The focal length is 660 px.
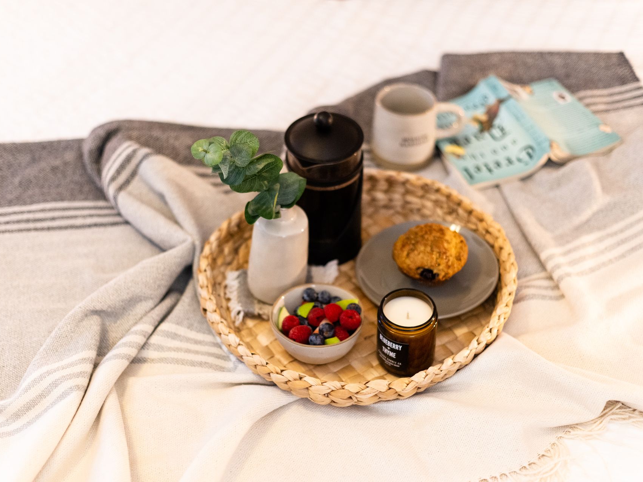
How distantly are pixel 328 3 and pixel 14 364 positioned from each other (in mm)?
1074

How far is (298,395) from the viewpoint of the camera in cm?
74

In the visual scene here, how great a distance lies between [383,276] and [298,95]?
1.70 ft

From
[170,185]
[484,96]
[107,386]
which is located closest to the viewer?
[107,386]

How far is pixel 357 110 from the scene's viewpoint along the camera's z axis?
1190 millimetres

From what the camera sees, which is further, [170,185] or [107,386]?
[170,185]

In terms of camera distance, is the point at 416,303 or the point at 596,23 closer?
the point at 416,303

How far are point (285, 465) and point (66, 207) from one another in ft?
1.86

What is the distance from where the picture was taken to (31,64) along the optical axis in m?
1.32

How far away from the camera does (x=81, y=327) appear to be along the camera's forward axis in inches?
32.0

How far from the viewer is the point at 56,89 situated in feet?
4.16

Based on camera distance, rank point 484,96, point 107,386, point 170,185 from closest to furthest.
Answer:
1. point 107,386
2. point 170,185
3. point 484,96

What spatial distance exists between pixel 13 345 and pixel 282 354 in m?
0.34

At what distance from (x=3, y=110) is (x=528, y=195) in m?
0.94

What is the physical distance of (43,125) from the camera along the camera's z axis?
1.19 m

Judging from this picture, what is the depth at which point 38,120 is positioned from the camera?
120 centimetres

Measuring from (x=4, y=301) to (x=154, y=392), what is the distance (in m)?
0.27

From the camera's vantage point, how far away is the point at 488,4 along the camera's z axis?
1.51 m

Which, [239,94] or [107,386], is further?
[239,94]

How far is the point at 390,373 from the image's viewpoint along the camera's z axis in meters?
0.80

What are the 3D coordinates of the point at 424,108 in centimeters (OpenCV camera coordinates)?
(17, -22, 110)

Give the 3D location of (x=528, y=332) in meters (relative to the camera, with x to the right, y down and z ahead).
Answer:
(0.27, 0.12, 0.85)

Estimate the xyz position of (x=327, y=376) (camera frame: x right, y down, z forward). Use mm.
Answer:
(8, 165, 800)
